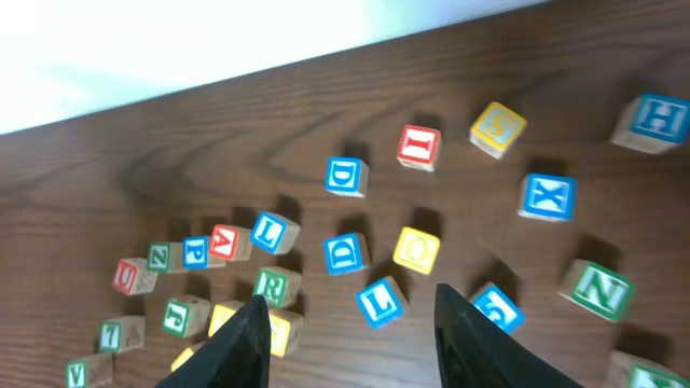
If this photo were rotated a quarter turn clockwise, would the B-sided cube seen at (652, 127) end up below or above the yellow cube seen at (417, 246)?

Below.

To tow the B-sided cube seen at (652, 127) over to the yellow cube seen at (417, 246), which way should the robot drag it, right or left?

Left.

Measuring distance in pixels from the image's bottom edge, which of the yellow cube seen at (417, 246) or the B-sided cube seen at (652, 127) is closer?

The yellow cube.

